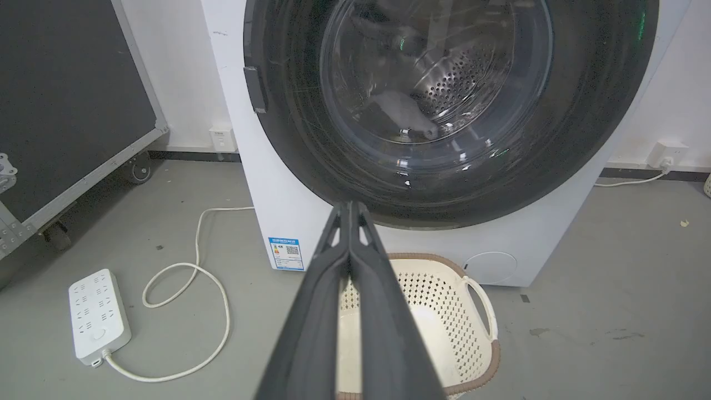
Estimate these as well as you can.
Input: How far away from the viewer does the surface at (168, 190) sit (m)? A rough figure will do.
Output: roughly 1.00 m
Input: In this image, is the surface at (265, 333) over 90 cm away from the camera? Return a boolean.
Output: false
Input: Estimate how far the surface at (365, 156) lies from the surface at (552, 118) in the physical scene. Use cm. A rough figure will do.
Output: roughly 28 cm
